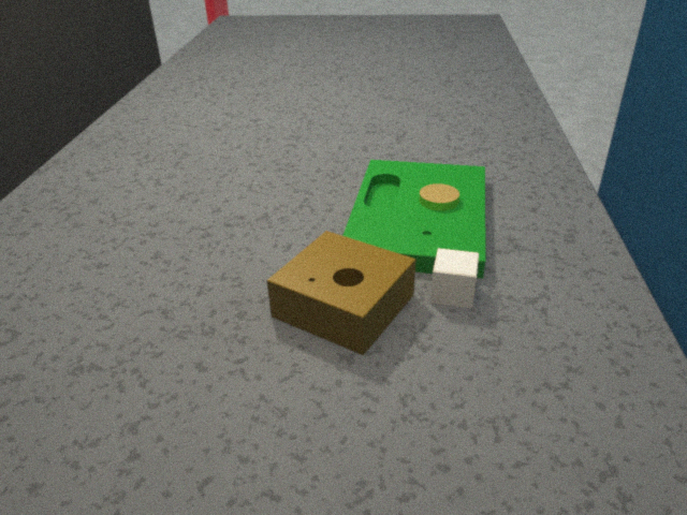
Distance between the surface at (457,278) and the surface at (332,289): 9.0 centimetres
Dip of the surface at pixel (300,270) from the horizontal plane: 0 deg
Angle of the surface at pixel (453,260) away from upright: 90 deg
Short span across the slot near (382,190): 2.9 centimetres
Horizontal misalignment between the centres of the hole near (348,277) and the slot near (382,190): 15.9 centimetres
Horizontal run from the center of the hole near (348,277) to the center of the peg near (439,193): 15.6 centimetres
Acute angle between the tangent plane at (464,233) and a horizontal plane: 0 deg
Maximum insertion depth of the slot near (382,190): 1.1 centimetres
